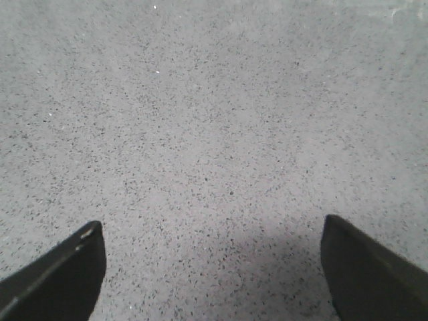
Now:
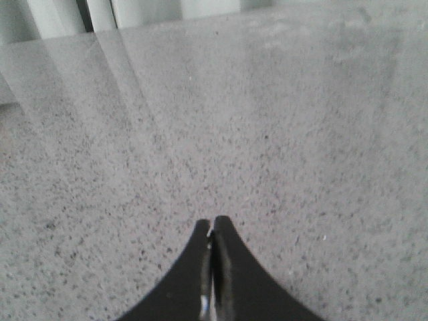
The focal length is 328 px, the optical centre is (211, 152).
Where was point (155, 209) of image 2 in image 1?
[139, 286]
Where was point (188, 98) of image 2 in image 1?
[153, 122]
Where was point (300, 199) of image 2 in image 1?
[257, 277]
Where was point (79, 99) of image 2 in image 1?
[32, 110]
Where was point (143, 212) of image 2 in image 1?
[129, 289]
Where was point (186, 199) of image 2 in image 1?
[164, 274]
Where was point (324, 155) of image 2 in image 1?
[278, 223]
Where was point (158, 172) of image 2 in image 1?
[136, 237]
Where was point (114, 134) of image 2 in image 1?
[83, 176]
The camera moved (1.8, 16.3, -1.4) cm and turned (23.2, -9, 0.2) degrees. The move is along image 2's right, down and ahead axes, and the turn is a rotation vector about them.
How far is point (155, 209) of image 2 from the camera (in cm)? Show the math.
In image 1: (139, 286)
Lens distortion: small
Without the rotation = (139, 286) rotated by (-23.2, 9, -0.2) degrees = (179, 478)
Shift in y = 478 - 209 = 269 px
Pixels from centre = 478 - 152 = 326 px
Depth = (focal length * move down - pixels from centre * move ahead) / shift = (328 * 16.3 - 326 * (-1.4)) / 269 = (5346.4 - (-456.4)) / 269 = 5802.8 / 269 = 21.6 cm
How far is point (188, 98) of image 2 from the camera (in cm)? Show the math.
In image 1: (153, 122)
Lens distortion: small
Without the rotation = (153, 122) rotated by (-23.2, 9, -0.2) degrees = (204, 258)
Shift in y = 258 - 98 = 160 px
Pixels from centre = 258 - 152 = 106 px
Depth = (focal length * move down - pixels from centre * move ahead) / shift = (328 * 16.3 - 106 * (-1.4)) / 160 = (5346.4 - (-148.4)) / 160 = 5494.8 / 160 = 34.3 cm
